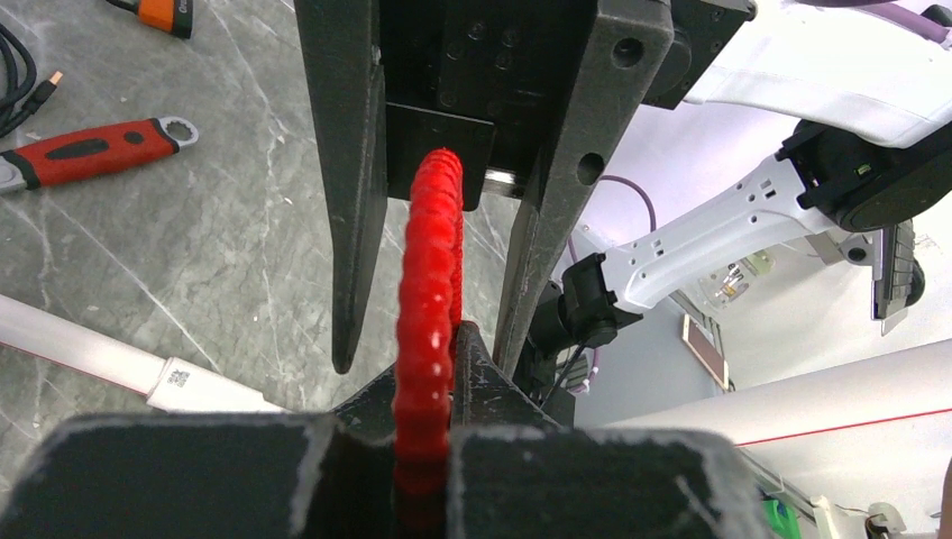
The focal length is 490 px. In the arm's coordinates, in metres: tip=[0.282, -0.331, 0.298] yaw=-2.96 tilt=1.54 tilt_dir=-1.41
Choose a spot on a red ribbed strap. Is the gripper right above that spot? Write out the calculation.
Red ribbed strap: pixel (424, 393)
Going straight down, the gripper lands at: (215, 491)
Error right in the image: about -0.039 m, ignoring height (the point only appears right of the landing spot because of the viewpoint)
Error up in the image: about -0.048 m, ignoring height (the point only appears above the landing spot because of the viewpoint)
Image right, in the arm's axes = (cos(yaw), sin(yaw)) = (cos(-2.96), sin(-2.96)) = (-0.984, -0.181)
Image up, in the arm's axes = (-sin(yaw), cos(yaw)) = (0.181, -0.984)
Move = error right * image right + error up * image up = -0.039 * (-0.984, -0.181) + (-0.048) * (0.181, -0.984) = (0.030, 0.054) m
Target = tip + move = (0.282, -0.331) + (0.030, 0.054) = (0.312, -0.277) m
Length of the move = sqrt(0.030^2 + 0.054^2) = 0.062 m
Lined up (within 0.02 m)? 0.062 >= 0.02, so no
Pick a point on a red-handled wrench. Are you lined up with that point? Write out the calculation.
Red-handled wrench: pixel (84, 154)
Going straight down, the gripper lands at: (215, 491)
Error right in the image: about -0.164 m
Error up in the image: about 0.202 m
Image right, in the arm's axes = (cos(yaw), sin(yaw)) = (cos(-2.96), sin(-2.96)) = (-0.984, -0.181)
Image up, in the arm's axes = (-sin(yaw), cos(yaw)) = (0.181, -0.984)
Move = error right * image right + error up * image up = -0.164 * (-0.984, -0.181) + 0.202 * (0.181, -0.984) = (0.198, -0.169) m
Target = tip + move = (0.282, -0.331) + (0.198, -0.169) = (0.480, -0.500) m
Length of the move = sqrt(0.198^2 + (-0.169)^2) = 0.260 m
Lined up (within 0.02 m)? 0.260 >= 0.02, so no
